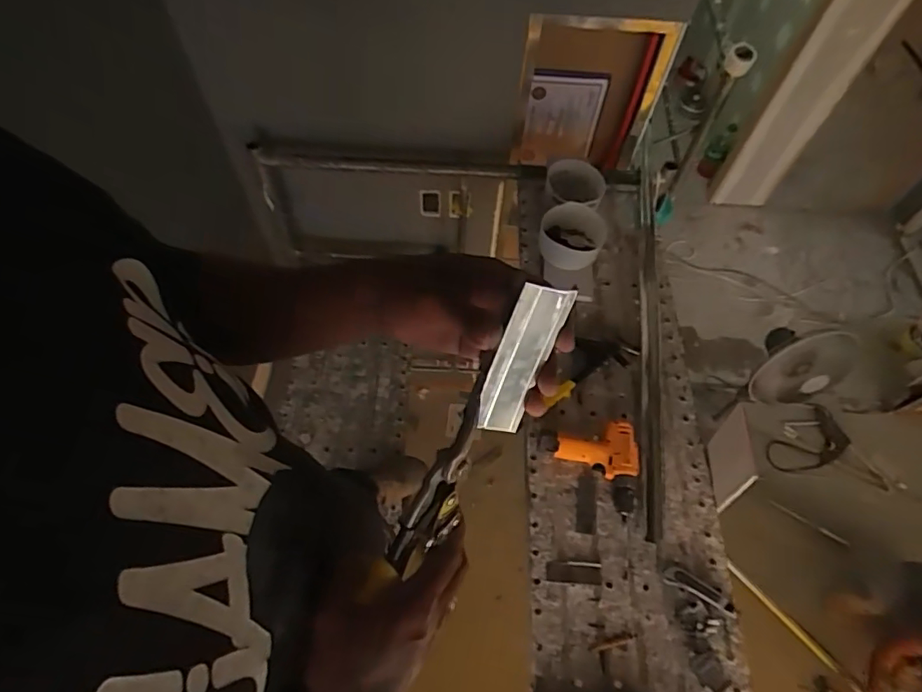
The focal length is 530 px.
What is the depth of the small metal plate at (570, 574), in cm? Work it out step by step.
Endpoints: (545, 570), (601, 573)
Physical span ~ 10.5 cm
Apparent span = sqrt((601 - 545)**2 + (573 - 570)**2) = 56 px
Distance from the camera = focal length * physical span / apparent span = 530 * 10.5 / 56 = 99.4 cm
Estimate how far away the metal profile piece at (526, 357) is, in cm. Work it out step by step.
Endpoints: (551, 287), (487, 430)
Physical span ~ 10.0 cm
Apparent span = sqrt((551 - 487)**2 + (430 - 287)**2) = 157 px
Distance from the camera = focal length * physical span / apparent span = 530 * 10.0 / 157 = 33.8 cm
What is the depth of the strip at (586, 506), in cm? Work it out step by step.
Endpoints: (587, 469), (585, 534)
Physical span ~ 13.1 cm
Apparent span = sqrt((587 - 585)**2 + (534 - 469)**2) = 65 px
Distance from the camera = focal length * physical span / apparent span = 530 * 13.1 / 65 = 106.8 cm
